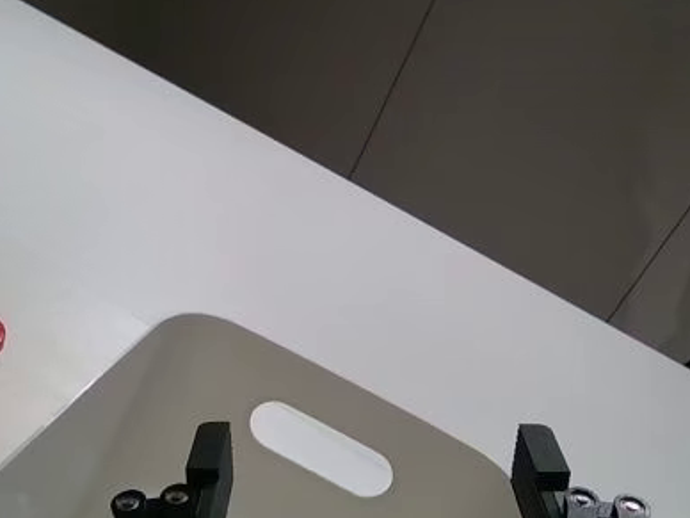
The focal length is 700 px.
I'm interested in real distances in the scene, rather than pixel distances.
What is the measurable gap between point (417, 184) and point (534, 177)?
635mm

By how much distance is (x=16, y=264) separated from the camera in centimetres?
56.6

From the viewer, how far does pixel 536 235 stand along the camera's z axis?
3813 mm

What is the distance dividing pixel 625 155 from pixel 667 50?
526 millimetres

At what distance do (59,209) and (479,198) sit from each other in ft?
10.94

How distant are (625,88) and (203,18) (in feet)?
7.30

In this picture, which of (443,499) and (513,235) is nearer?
(443,499)

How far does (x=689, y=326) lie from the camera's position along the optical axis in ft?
12.38

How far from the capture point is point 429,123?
370.3 centimetres

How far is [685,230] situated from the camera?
353.2 cm

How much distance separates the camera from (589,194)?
11.848 feet

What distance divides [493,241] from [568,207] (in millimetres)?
447

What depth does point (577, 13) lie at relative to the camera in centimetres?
322.5

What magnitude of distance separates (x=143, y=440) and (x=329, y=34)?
3.48 m

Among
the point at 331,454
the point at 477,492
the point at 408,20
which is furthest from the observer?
the point at 408,20

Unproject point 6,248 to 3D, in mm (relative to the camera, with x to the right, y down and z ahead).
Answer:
(-282, -9, 575)

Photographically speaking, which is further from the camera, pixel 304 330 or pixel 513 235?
pixel 513 235

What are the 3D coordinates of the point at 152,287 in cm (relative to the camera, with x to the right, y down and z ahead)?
(-17.5, 2.6, 63.1)

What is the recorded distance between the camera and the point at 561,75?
133.01 inches

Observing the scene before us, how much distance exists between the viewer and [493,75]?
137.13 inches

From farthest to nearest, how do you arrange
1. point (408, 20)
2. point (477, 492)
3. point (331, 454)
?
point (408, 20)
point (331, 454)
point (477, 492)

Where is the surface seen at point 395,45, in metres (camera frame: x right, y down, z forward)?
(0.259, -1.090, 3.572)

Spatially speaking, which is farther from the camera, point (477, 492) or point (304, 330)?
point (304, 330)
